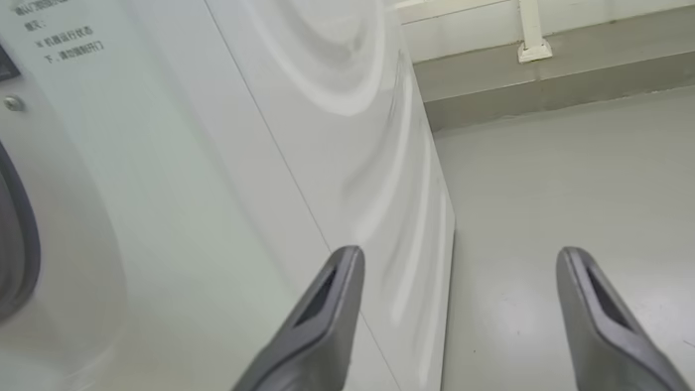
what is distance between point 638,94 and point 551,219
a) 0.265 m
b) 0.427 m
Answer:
b
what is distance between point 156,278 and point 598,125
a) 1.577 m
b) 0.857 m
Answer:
b
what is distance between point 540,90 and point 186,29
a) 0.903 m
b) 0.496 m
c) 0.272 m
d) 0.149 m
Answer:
a
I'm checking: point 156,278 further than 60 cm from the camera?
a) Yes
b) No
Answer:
b
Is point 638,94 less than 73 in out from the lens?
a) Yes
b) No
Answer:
a
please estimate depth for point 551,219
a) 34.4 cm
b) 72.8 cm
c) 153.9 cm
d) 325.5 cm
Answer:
b
